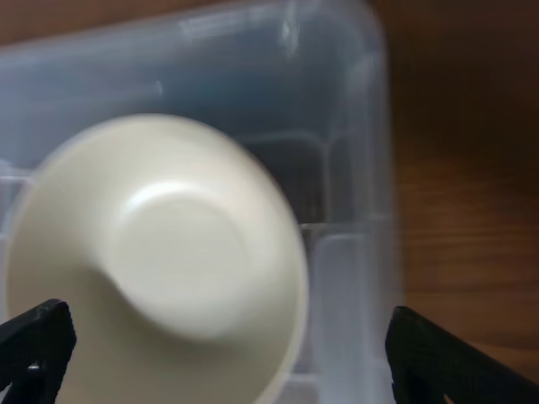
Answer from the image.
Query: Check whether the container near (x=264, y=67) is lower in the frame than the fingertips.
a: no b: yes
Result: a: no
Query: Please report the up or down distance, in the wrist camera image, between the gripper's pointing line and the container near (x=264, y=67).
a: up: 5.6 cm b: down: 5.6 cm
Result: a: up: 5.6 cm
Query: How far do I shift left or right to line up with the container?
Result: right: 1.9 cm
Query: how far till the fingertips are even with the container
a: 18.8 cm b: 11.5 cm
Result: b: 11.5 cm
